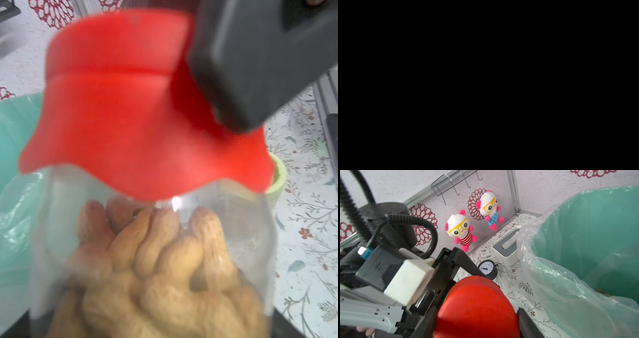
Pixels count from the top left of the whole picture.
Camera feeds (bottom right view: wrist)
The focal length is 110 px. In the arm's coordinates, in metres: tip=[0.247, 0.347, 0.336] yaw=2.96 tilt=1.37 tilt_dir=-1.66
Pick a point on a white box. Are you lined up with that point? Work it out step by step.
White box: pixel (507, 243)
Going straight down, the gripper lands at: (478, 315)
Offset right in the image ≈ 0.041 m
Offset up in the image ≈ 0.365 m
Image right, in the arm's axes = (cos(yaw), sin(yaw)) = (cos(2.96), sin(2.96)) = (-0.984, 0.181)
Image up, in the arm's axes = (-sin(yaw), cos(yaw)) = (-0.181, -0.984)
Move = offset right * image right + offset up * image up = 0.041 * (-0.984, 0.181) + 0.365 * (-0.181, -0.984) = (-0.106, -0.352) m
Target = tip + move = (0.247, 0.347) + (-0.106, -0.352) = (0.141, -0.005) m
Length of the move = sqrt((-0.106)^2 + (-0.352)^2) = 0.368 m
Lined up (within 0.02 m)? 0.368 >= 0.02, so no
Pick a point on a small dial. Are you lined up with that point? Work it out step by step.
Small dial: pixel (487, 268)
Going straight down, the gripper lands at: (478, 315)
Offset right in the image ≈ -0.075 m, ignoring height (the point only appears right of the landing spot because of the viewpoint)
Offset up in the image ≈ 0.307 m
Image right, in the arm's axes = (cos(yaw), sin(yaw)) = (cos(2.96), sin(2.96)) = (-0.984, 0.181)
Image up, in the arm's axes = (-sin(yaw), cos(yaw)) = (-0.181, -0.984)
Move = offset right * image right + offset up * image up = -0.075 * (-0.984, 0.181) + 0.307 * (-0.181, -0.984) = (0.018, -0.316) m
Target = tip + move = (0.247, 0.347) + (0.018, -0.316) = (0.265, 0.031) m
Length of the move = sqrt(0.018^2 + (-0.316)^2) = 0.317 m
Lined up (within 0.02 m)? 0.317 >= 0.02, so no
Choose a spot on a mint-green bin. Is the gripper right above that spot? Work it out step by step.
Mint-green bin: pixel (596, 231)
Going straight down, the gripper lands at: (478, 315)
Offset right in the image ≈ 0.234 m
Offset up in the image ≈ 0.187 m
Image right, in the arm's axes = (cos(yaw), sin(yaw)) = (cos(2.96), sin(2.96)) = (-0.984, 0.181)
Image up, in the arm's axes = (-sin(yaw), cos(yaw)) = (-0.181, -0.984)
Move = offset right * image right + offset up * image up = 0.234 * (-0.984, 0.181) + 0.187 * (-0.181, -0.984) = (-0.264, -0.142) m
Target = tip + move = (0.247, 0.347) + (-0.264, -0.142) = (-0.017, 0.205) m
Length of the move = sqrt((-0.264)^2 + (-0.142)^2) = 0.300 m
Lined up (within 0.02 m)? 0.300 >= 0.02, so no
